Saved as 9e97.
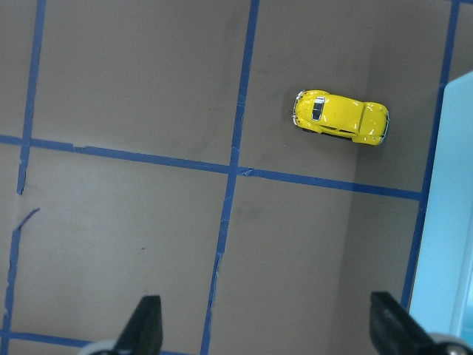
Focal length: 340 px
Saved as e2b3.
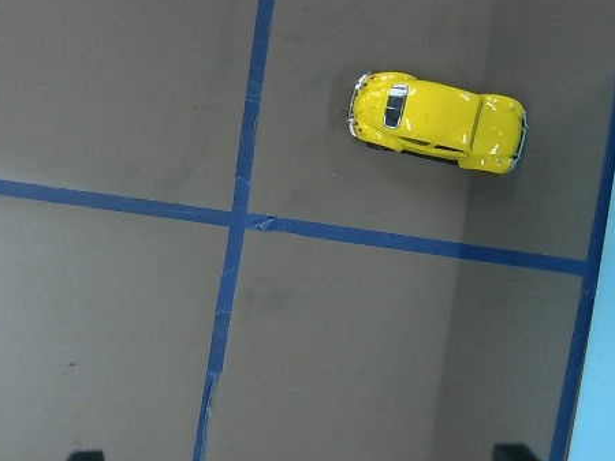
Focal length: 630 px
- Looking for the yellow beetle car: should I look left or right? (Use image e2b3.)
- Right
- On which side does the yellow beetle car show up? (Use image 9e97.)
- Right
